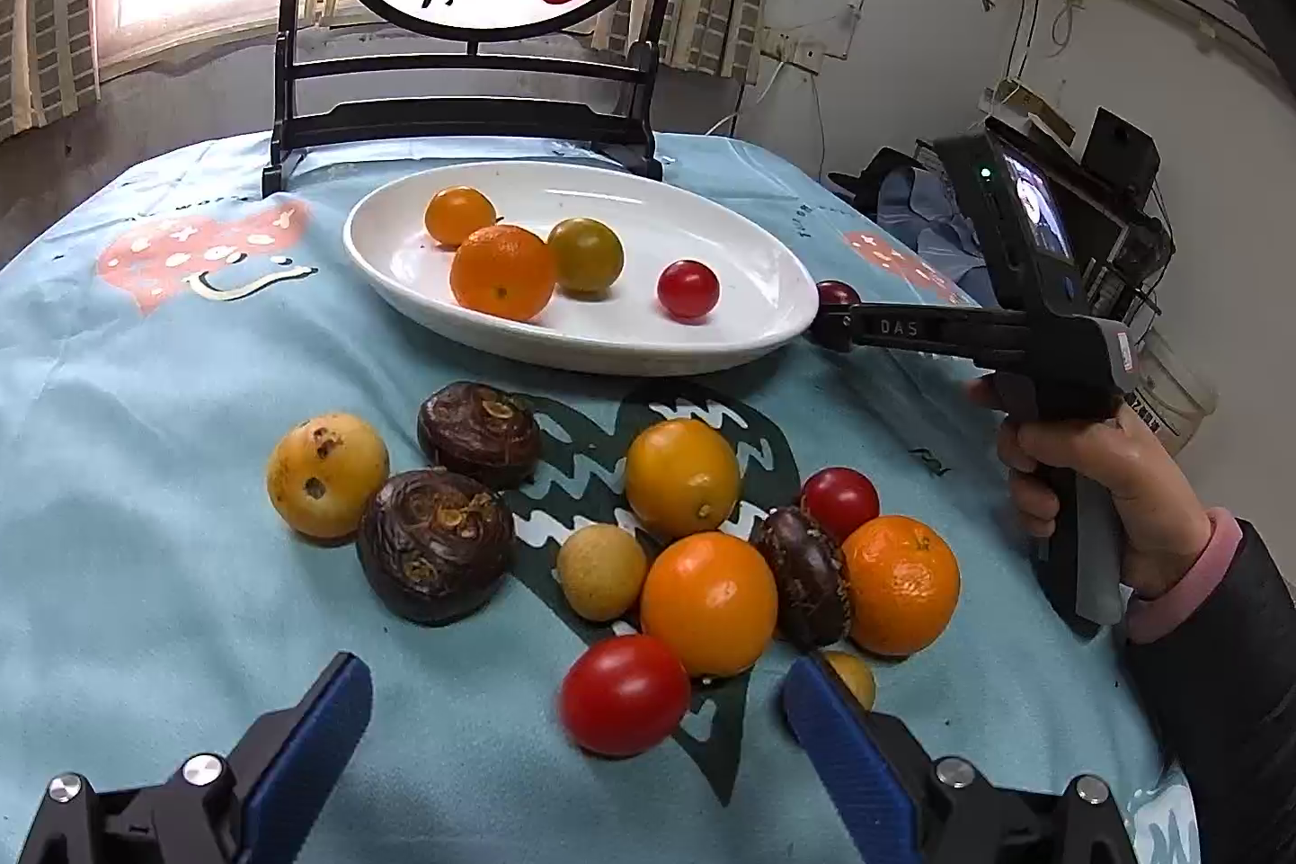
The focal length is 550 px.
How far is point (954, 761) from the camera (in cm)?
6.6
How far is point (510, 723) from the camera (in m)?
0.131
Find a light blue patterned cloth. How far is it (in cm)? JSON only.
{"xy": [128, 562], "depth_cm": 13.4}
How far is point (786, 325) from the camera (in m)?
0.244
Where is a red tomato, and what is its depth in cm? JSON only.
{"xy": [624, 696], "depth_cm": 11.7}
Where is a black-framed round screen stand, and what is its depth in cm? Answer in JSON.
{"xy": [469, 126], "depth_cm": 42.4}
